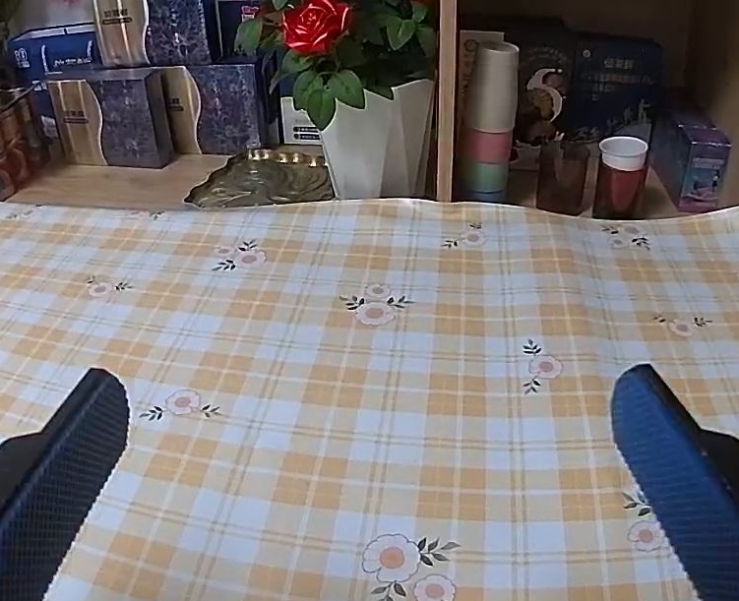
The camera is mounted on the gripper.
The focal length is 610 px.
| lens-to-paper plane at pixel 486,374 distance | No paper plane in view |
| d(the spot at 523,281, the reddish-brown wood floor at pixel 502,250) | Not in the image |
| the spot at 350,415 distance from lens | 50.1 centimeters |
